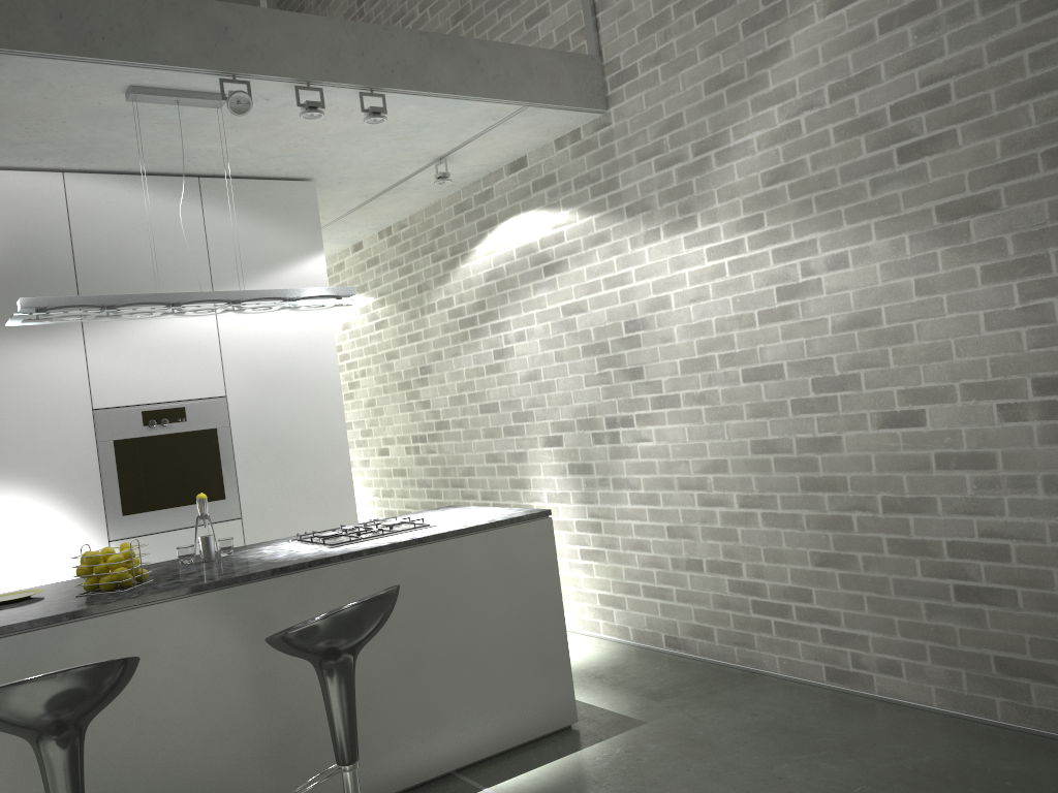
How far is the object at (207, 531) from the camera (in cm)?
383.2
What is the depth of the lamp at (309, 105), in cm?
406.4
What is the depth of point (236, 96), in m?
3.81
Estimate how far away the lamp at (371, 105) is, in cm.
424.0
